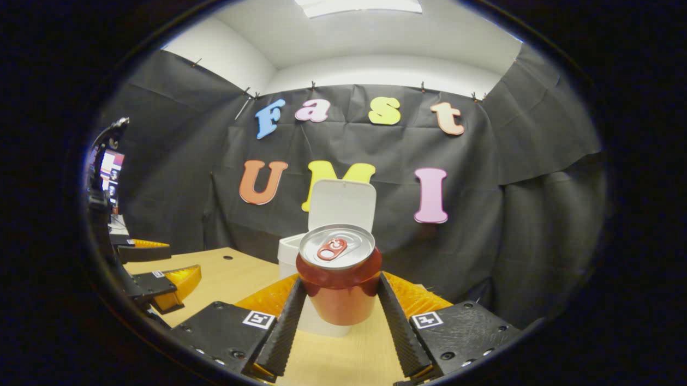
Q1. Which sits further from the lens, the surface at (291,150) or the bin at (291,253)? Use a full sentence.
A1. Of the pair the bin at (291,253) and the surface at (291,150), the one farther out is the surface at (291,150).

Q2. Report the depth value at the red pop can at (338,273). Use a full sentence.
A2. The photo places the red pop can at (338,273) at a depth of 9.9cm.

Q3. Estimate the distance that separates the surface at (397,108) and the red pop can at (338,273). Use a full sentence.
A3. distance from the surface at (397,108) to the red pop can at (338,273) is roughly 108.8cm

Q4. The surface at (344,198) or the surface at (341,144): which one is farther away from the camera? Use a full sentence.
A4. Out of the surface at (344,198) and the surface at (341,144), the one further from the camera is the surface at (341,144).

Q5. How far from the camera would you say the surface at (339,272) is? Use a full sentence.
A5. The z-distance from the camera to the surface at (339,272) is 10.0cm.

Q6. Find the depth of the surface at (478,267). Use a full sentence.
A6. The camera sees the surface at (478,267) at a depth of 61.7cm.

